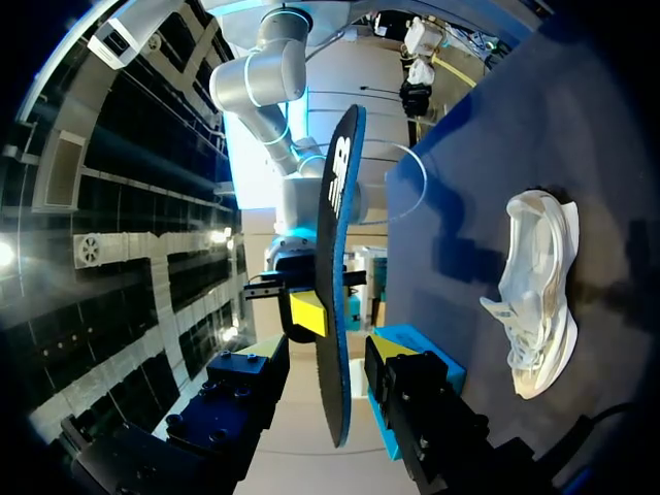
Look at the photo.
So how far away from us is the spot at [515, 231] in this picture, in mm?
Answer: Roughly 204 mm from the viewpoint.
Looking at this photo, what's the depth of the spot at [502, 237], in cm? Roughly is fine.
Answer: The spot at [502, 237] sits about 31 cm away.
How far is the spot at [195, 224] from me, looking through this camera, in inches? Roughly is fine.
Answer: Close to 196 in.
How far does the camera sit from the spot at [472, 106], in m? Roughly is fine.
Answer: I'd say 0.33 m.
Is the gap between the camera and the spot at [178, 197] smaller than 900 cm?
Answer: Yes
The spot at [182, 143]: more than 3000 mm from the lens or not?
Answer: Yes
